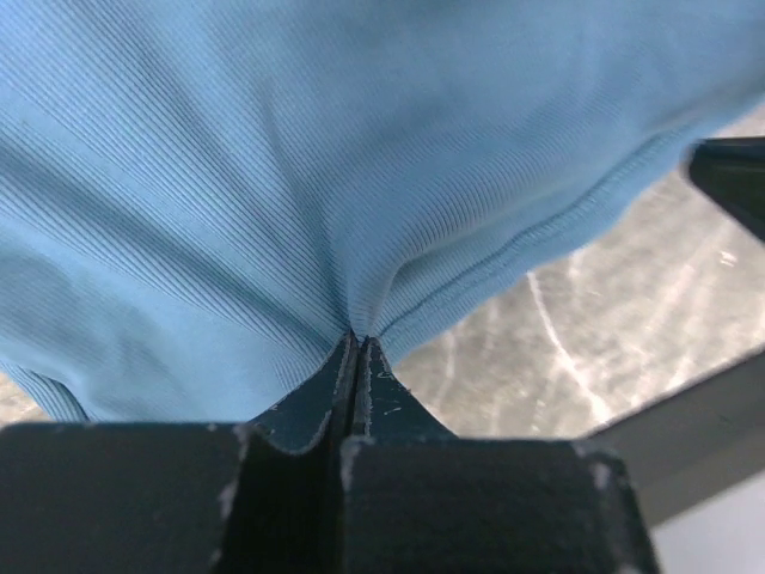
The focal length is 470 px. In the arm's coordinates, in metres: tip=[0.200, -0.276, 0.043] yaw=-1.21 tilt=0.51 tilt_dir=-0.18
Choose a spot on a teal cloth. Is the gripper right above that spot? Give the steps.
Teal cloth: pixel (240, 182)
Where the gripper would land: (355, 330)
Gap right in the picture ≈ -0.032 m
Gap up in the picture ≈ 0.049 m
Picture right, in the arm's axes = (cos(yaw), sin(yaw)) = (cos(-1.21), sin(-1.21)) = (0.353, -0.936)
Picture up, in the arm's axes = (-sin(yaw), cos(yaw)) = (0.936, 0.353)
Move = gap right * picture right + gap up * picture up = -0.032 * (0.353, -0.936) + 0.049 * (0.936, 0.353) = (0.035, 0.047) m
Goal = tip + move = (0.200, -0.276) + (0.035, 0.047) = (0.235, -0.229) m
Length of the move = sqrt(0.035^2 + 0.047^2) = 0.059 m
Lined up (within 0.02 m)? 0.059 >= 0.02, so no
